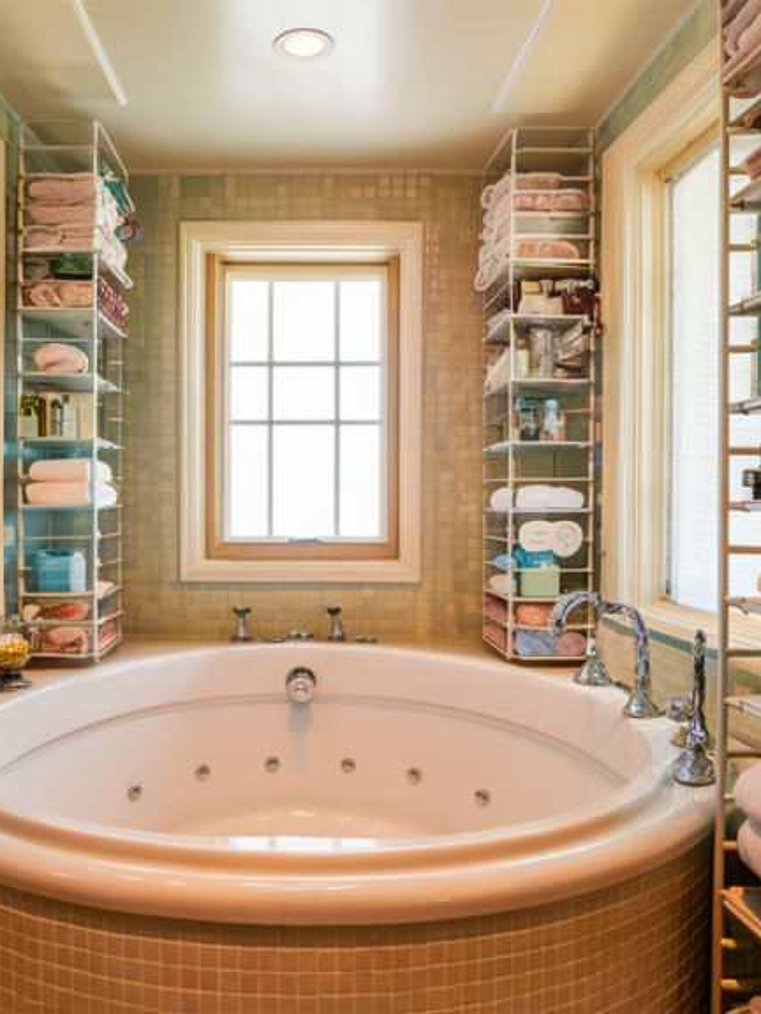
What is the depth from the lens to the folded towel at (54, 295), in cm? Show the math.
Edge pixels: (22, 293), (95, 293)
Real span across the view ≈ 22.6 cm
Span in pixels = 95 - 22 = 73 px
Focal length ≈ 690 px
Depth = focal length × real span / span in pixels = 690 × 22.6 / 73 = 213.6 cm
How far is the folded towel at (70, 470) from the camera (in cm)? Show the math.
Edge pixels: (28, 470), (110, 469)
Real span across the view ≈ 25.9 cm
Span in pixels = √((110 - 28)² + (470 - 469)²) = 82 px
Depth = focal length × real span / span in pixels = 690 × 25.9 / 82 = 217.9 cm
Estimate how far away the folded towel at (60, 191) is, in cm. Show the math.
Edge pixels: (26, 191), (103, 188)
Real span across the view ≈ 24.0 cm
Span in pixels = √((103 - 26)² + (191 - 188)²) = 77 px
Depth = focal length × real span / span in pixels = 690 × 24.0 / 77 = 215.1 cm
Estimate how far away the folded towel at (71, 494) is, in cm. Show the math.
Edge pixels: (25, 493), (117, 493)
Real span across the view ≈ 28.8 cm
Span in pixels = 117 - 25 = 92 px
Depth = focal length × real span / span in pixels = 690 × 28.8 / 92 = 216.0 cm
